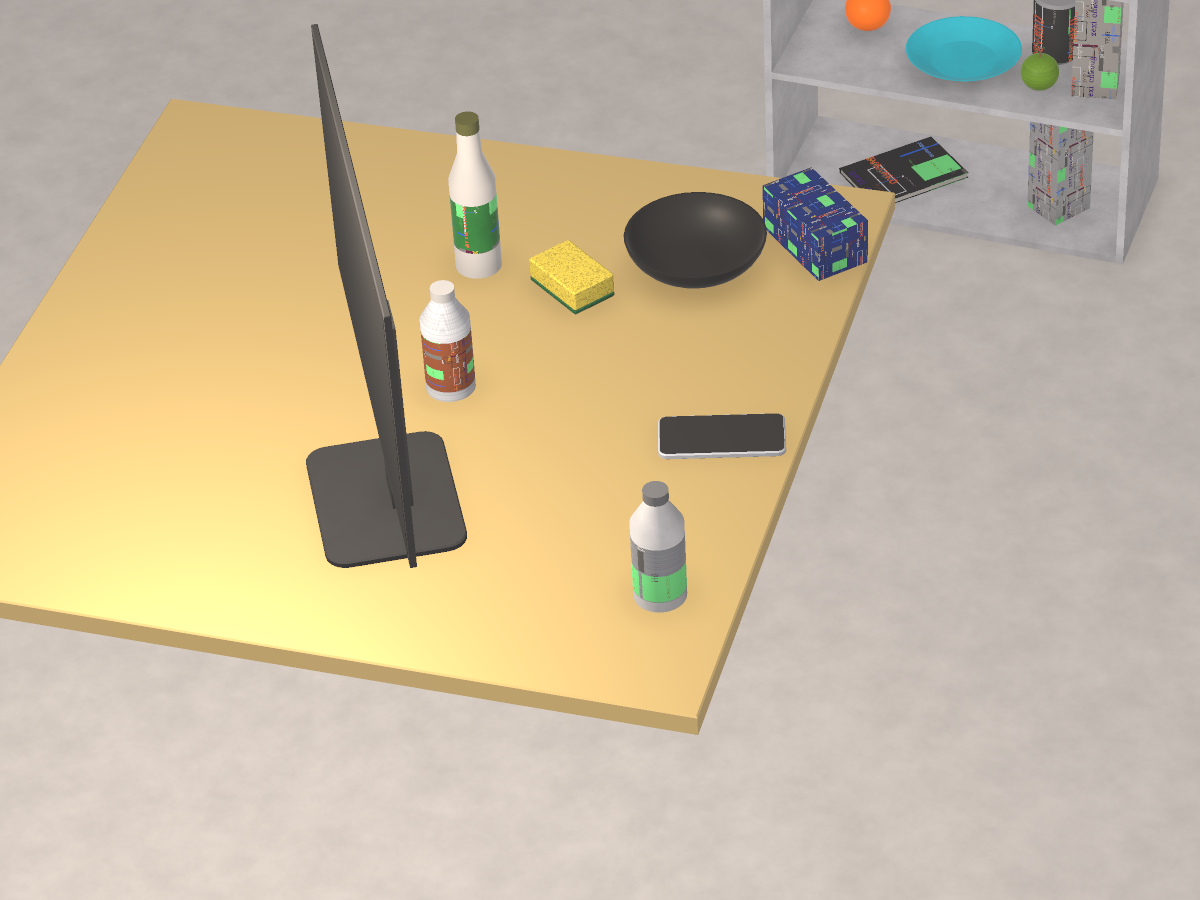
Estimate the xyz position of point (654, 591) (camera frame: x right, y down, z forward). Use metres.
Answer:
(0.063, 0.163, 4.268)

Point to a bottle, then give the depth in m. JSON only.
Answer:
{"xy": [447, 345], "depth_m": 4.543}

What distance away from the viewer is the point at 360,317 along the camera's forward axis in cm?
430.5

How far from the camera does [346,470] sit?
449.3 cm

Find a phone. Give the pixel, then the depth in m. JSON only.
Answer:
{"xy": [721, 436], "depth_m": 4.513}

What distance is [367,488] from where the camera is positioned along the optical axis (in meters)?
4.466

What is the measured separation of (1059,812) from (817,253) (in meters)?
0.830

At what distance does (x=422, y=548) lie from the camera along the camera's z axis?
437.8cm

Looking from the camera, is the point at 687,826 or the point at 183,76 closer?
the point at 687,826

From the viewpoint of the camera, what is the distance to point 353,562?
14.325 feet

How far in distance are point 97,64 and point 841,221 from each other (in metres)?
2.070

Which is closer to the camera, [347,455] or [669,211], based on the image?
[347,455]

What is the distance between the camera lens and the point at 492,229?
15.593 feet

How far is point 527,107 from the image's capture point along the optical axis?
6.238 metres

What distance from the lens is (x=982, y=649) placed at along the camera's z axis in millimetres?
5176

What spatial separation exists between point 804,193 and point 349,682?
0.983 meters

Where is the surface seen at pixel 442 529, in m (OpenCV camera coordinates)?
(-0.187, 0.094, 4.402)

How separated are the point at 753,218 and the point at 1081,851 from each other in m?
0.937

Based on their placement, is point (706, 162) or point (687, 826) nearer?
point (687, 826)
